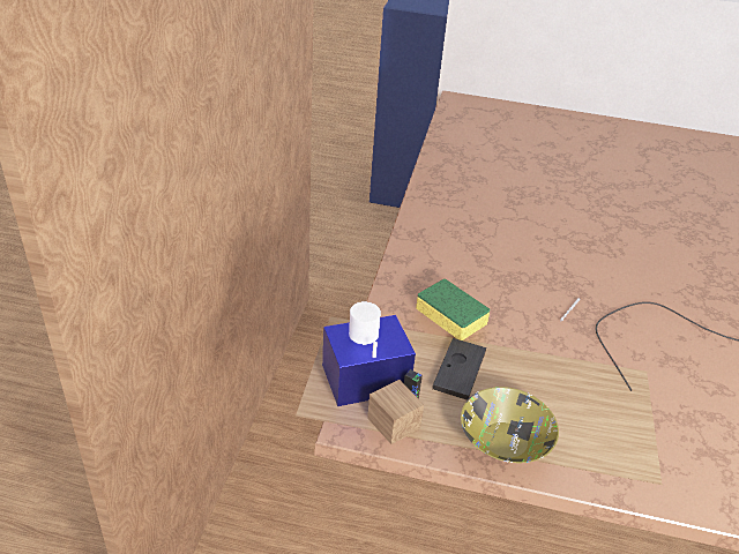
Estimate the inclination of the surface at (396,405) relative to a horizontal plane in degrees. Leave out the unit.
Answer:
0
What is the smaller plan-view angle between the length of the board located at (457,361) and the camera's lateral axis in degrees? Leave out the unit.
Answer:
70
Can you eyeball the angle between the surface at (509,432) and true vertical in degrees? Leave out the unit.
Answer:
90
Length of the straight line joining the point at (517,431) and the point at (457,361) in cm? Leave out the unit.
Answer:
15
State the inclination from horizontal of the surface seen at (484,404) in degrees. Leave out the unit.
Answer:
45
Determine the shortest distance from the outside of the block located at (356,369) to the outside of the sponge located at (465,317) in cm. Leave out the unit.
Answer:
10
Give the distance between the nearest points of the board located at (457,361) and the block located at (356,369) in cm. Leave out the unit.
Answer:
3
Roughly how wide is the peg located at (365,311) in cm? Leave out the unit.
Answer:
4
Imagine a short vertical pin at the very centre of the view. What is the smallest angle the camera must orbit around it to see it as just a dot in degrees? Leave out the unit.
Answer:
51
